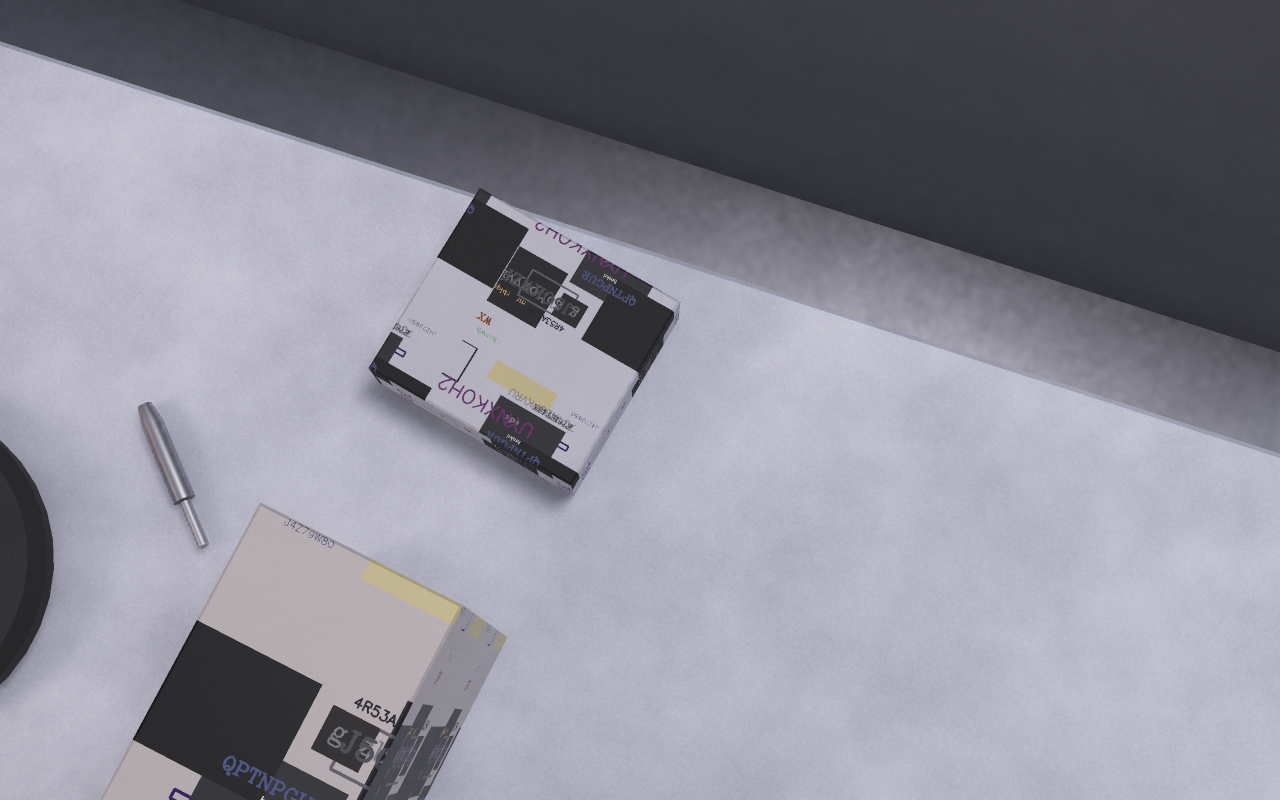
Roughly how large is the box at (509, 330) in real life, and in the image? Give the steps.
Real span ≈ 8.1 cm
Edge pixels: (423, 280), (629, 400)
Apparent span = √((629 - 423)² + (400 - 280)²) = 238 px
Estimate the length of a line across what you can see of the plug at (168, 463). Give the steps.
Real span ≈ 5.5 cm
Edge pixels: (143, 403), (204, 547)
Apparent span = √((204 - 143)² + (547 - 403)²) = 156 px
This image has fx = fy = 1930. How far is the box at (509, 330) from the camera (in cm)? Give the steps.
Depth = focal length · real span / apparent span = 1930 · 8.1 / 238 = 65.7 cm
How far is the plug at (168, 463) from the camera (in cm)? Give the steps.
Depth = focal length · real span / apparent span = 1930 · 5.5 / 156 = 68.0 cm
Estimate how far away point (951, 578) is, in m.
0.668
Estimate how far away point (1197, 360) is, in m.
1.444
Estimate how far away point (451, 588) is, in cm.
66.7
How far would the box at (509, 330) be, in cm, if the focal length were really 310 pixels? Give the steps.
Depth = focal length · real span / apparent span = 310 · 8.1 / 238 = 10.6 cm
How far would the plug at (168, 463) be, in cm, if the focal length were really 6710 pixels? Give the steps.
Depth = focal length · real span / apparent span = 6710 · 5.5 / 156 = 236.6 cm
